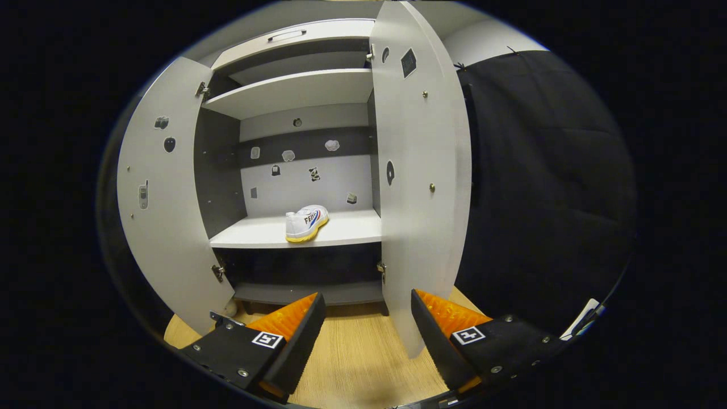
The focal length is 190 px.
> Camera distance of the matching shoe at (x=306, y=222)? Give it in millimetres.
375
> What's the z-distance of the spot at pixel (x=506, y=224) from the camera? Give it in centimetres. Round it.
73
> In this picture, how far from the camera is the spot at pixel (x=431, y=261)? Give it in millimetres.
167
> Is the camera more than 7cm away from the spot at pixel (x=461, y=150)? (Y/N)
Y
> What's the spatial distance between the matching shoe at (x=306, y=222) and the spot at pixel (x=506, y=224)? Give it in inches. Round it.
37
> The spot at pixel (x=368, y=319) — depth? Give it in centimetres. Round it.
47
